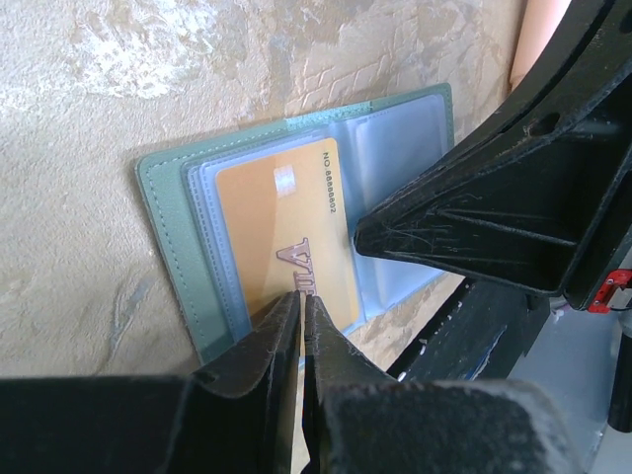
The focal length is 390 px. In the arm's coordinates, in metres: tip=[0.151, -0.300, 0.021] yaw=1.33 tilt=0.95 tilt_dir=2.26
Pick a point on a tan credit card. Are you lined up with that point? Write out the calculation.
Tan credit card: at (281, 201)
Going straight down, the gripper lands at: (281, 296)
Error right in the picture ≈ -0.003 m
Error up in the picture ≈ 0.039 m
Picture right, in the arm's axes = (cos(yaw), sin(yaw)) = (cos(1.33), sin(1.33)) = (0.238, 0.971)
Picture up, in the arm's axes = (-sin(yaw), cos(yaw)) = (-0.971, 0.238)
Move = error right × picture right + error up × picture up = -0.003 × (0.238, 0.971) + 0.039 × (-0.971, 0.238) = (-0.039, 0.006) m
Goal = tip + move = (0.151, -0.300) + (-0.039, 0.006) = (0.112, -0.294) m
Distance to move = √((-0.039)² + 0.006²) = 0.039 m
Lined up (within 0.02 m)? 0.039 ≥ 0.02, so no
